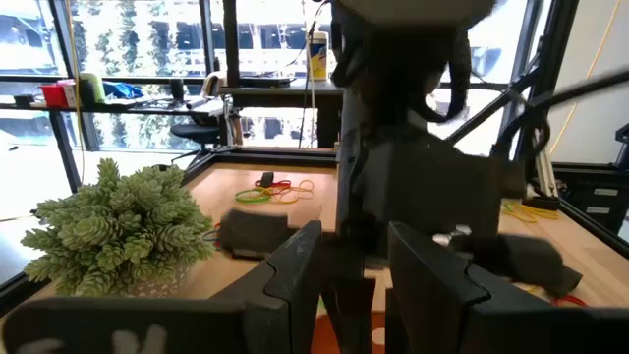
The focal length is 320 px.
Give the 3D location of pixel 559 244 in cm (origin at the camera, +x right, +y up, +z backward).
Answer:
(35.2, -9.3, -45.7)

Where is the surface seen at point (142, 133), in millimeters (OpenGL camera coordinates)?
(-1866, 504, -3387)

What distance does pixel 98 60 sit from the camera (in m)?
2.894

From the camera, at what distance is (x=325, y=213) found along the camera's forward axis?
1.768ft

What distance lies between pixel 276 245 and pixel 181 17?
3167 mm

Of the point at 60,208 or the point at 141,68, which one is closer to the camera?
the point at 60,208

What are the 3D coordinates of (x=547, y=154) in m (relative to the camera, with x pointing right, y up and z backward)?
(0.483, 0.053, -0.661)

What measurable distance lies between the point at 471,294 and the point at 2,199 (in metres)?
3.451

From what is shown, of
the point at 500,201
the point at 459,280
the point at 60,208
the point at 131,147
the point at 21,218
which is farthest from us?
the point at 131,147

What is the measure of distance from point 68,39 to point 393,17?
375.9 cm

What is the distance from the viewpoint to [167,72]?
2.893 meters

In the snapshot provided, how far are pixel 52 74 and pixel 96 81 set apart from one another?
1.526 metres

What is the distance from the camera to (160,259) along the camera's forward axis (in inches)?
11.06

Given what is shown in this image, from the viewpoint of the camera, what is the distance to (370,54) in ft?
0.494

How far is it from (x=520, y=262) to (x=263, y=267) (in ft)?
0.517

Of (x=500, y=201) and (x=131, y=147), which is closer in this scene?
(x=500, y=201)

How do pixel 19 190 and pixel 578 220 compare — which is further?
pixel 19 190

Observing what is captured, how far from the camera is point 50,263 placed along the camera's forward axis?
24.6 cm

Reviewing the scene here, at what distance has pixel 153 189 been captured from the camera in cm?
28.5

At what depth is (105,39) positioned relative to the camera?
9.276 ft

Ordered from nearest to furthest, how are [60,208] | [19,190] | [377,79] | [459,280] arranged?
[459,280], [377,79], [60,208], [19,190]

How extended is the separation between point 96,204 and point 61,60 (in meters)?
3.641

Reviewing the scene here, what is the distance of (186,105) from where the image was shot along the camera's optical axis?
78.41 inches
